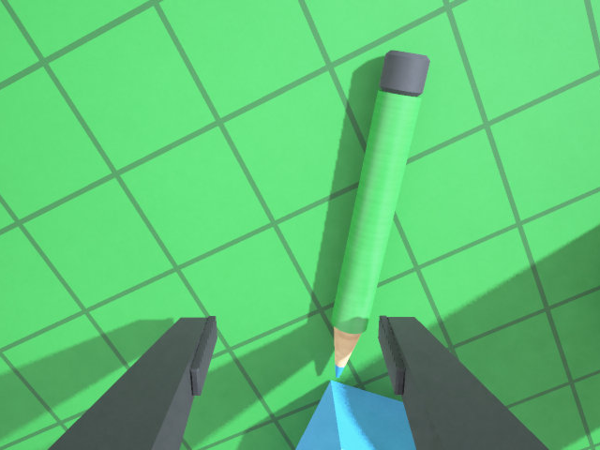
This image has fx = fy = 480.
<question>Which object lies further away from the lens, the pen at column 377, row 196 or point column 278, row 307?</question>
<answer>Between point column 278, row 307 and the pen at column 377, row 196, the one that lies farther from the camera is point column 278, row 307.</answer>
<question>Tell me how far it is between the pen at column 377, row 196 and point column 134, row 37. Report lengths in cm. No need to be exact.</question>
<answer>distance from the pen at column 377, row 196 to point column 134, row 37 is roughly 7 cm</answer>
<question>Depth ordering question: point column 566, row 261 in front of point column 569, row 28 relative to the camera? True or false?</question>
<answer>false</answer>
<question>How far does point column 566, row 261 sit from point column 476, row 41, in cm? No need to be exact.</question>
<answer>Measured point to point, point column 476, row 41 and point column 566, row 261 are 7 cm apart.</answer>
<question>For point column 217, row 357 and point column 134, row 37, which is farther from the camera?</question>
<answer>As for point column 217, row 357 and point column 134, row 37, the farther away is point column 217, row 357.</answer>
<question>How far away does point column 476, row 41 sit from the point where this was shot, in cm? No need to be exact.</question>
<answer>The estimated depth of point column 476, row 41 from the camera is 11 cm.</answer>
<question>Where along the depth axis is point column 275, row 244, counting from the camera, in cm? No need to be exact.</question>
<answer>From the lens, point column 275, row 244 is about 13 cm away.</answer>
